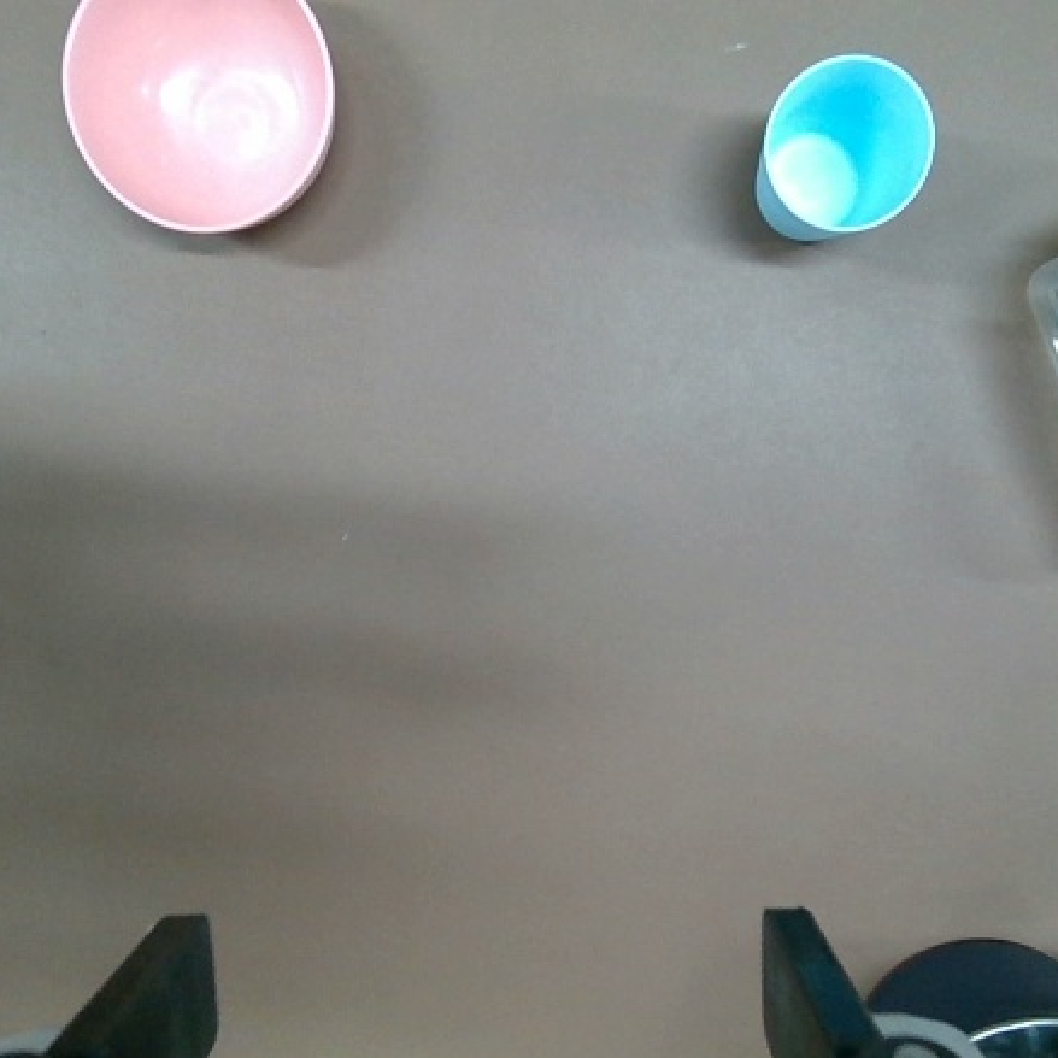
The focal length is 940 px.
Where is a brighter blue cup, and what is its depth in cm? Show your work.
Location: (849, 138)
Opposite edges: (845, 56), (845, 234)
Size in the image = 234 - 56 = 178 px
Actual size: about 8.7 cm
Distance = focal length * actual size / size in the image = 940 * 8.7 / 178 = 45.9 cm
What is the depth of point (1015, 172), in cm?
48.8
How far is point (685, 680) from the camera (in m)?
0.55
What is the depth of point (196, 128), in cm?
48.5
